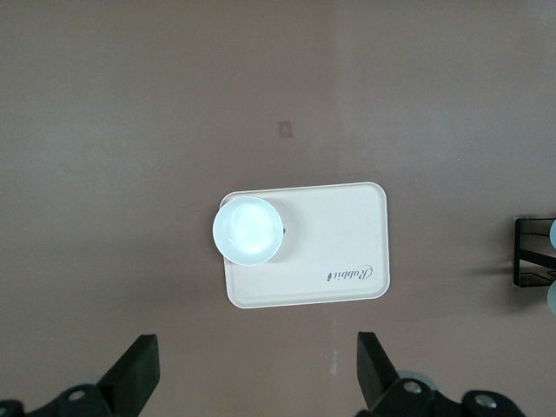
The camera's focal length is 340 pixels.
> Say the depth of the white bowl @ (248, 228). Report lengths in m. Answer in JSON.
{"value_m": 0.603}
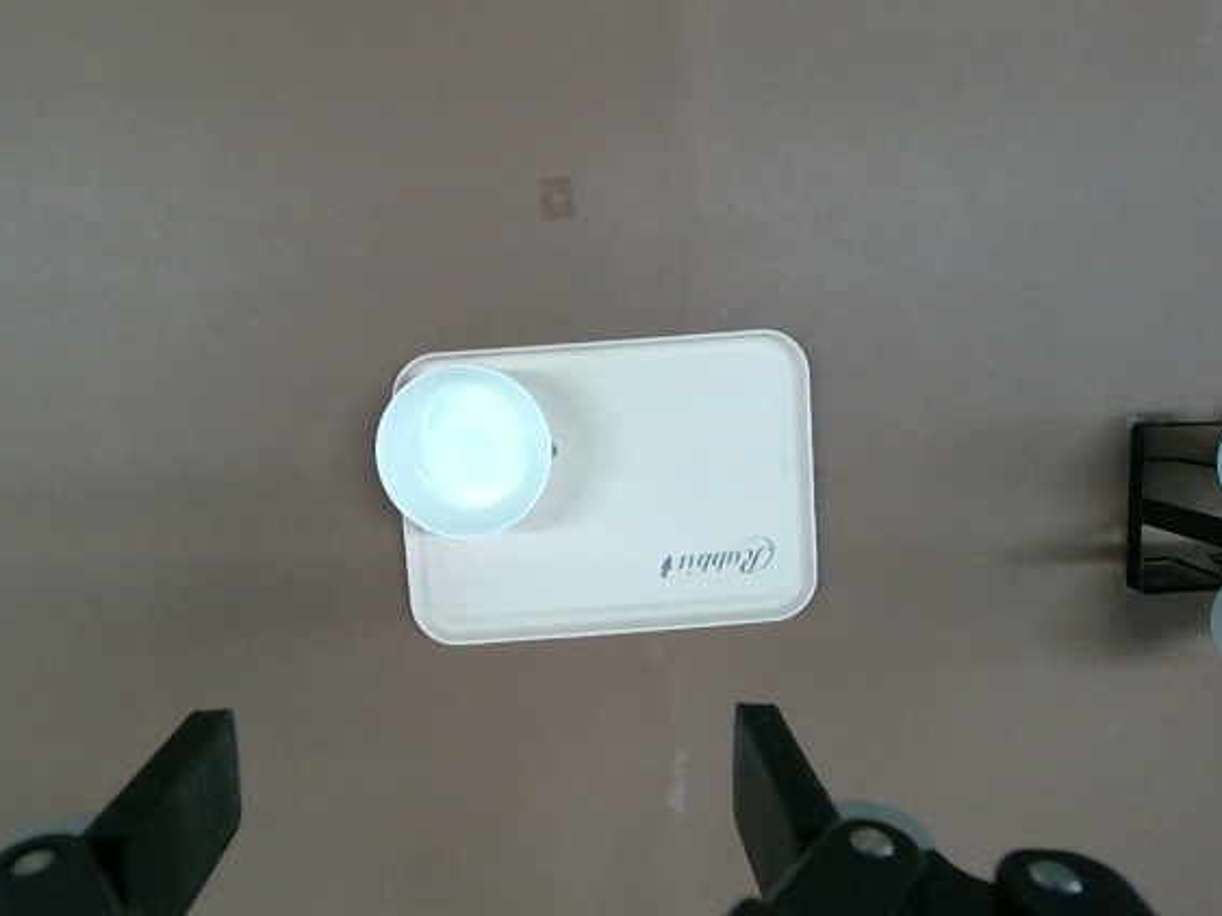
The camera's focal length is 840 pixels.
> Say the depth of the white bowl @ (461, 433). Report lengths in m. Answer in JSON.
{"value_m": 0.603}
